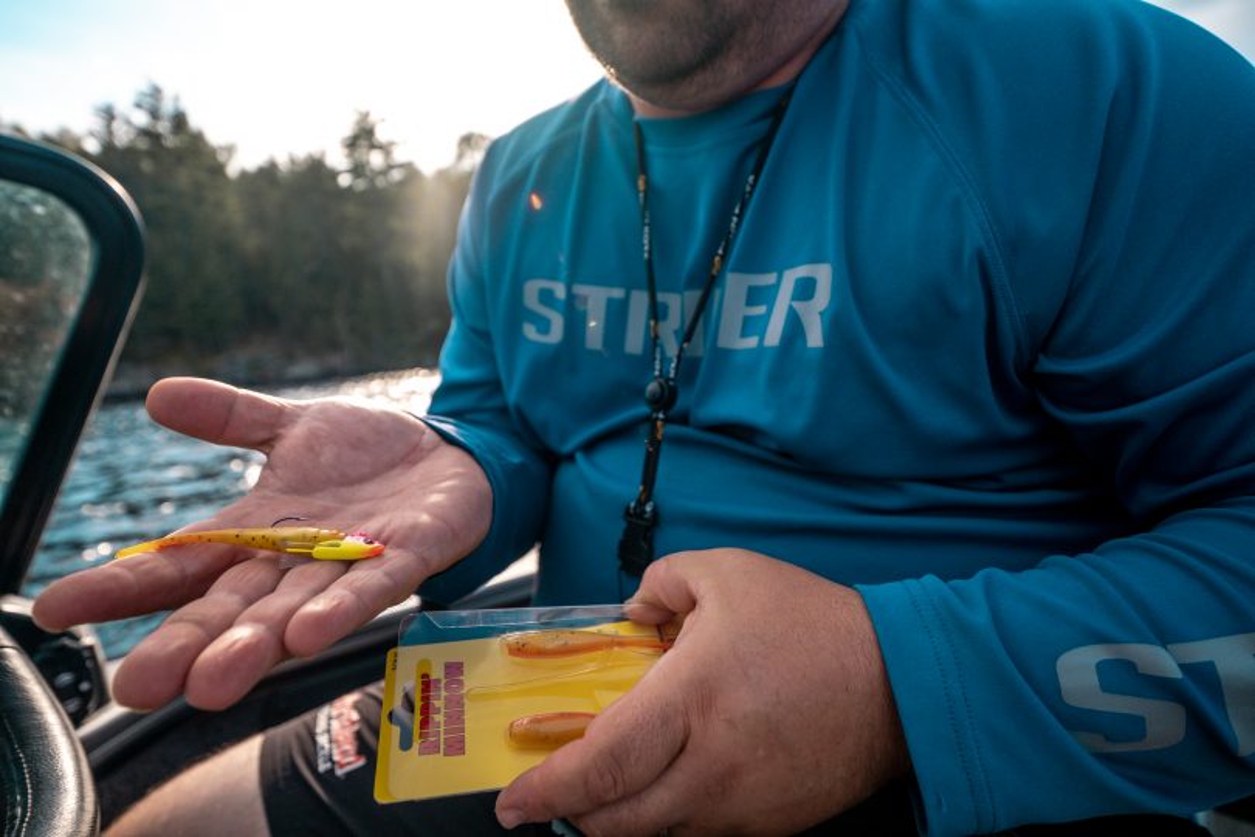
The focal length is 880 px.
The surface at (x=1134, y=135) — depth in cm?
Answer: 34.8 cm.
The yellow and orange fishing jig at (x=273, y=541) — depth in cm?
Answer: 35.0 cm.
The surface at (x=691, y=174) — depth in cm?
Answer: 46.2 cm.
